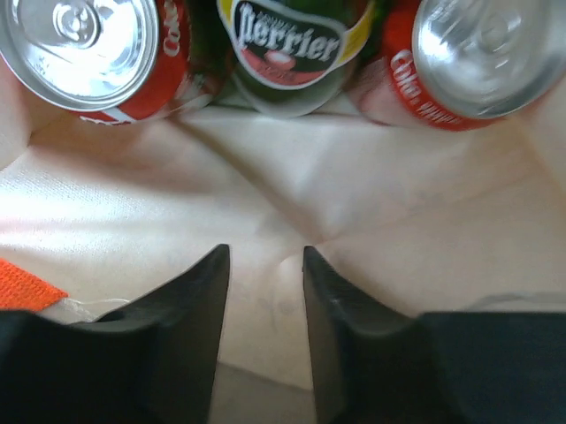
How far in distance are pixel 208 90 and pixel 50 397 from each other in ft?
0.553

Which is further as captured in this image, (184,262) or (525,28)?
(184,262)

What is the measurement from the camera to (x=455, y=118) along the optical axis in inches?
5.43

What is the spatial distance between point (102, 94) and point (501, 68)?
0.143 meters

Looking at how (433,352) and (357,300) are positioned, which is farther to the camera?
(357,300)

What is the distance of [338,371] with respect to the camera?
0.208ft

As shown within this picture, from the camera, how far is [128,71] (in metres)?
0.117

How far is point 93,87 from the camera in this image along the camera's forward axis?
11.9 cm

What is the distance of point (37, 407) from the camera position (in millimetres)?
37

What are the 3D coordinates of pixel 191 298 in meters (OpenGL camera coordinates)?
(-0.023, -0.023, -0.089)

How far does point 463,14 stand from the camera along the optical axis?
0.112 m

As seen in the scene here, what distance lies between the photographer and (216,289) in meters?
0.116

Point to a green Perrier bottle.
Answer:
(283, 45)

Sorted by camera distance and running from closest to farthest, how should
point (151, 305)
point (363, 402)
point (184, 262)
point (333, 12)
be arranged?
point (363, 402) < point (151, 305) < point (333, 12) < point (184, 262)

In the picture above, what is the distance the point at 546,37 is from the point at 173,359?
0.499 ft

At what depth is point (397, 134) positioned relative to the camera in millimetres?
227

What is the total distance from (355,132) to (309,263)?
0.434 ft

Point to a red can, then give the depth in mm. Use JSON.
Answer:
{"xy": [84, 49], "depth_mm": 115}

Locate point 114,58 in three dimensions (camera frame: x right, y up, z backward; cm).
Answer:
(-5.6, 5.1, -11.6)
